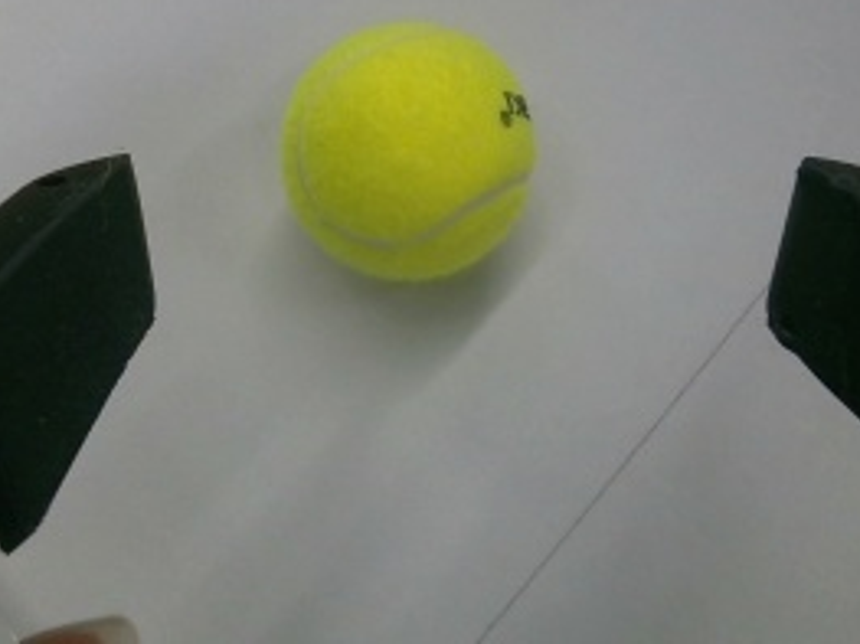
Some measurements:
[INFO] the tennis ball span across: 61mm
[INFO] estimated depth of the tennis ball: 156mm
